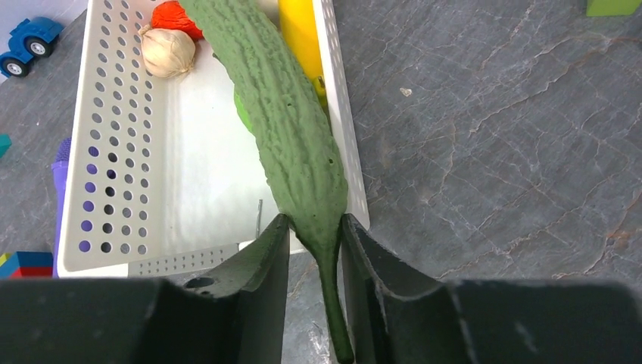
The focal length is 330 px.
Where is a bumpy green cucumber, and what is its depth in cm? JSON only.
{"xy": [275, 90], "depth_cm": 15.2}
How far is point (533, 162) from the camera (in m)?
0.21
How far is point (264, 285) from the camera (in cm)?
7.5
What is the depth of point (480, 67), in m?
0.23
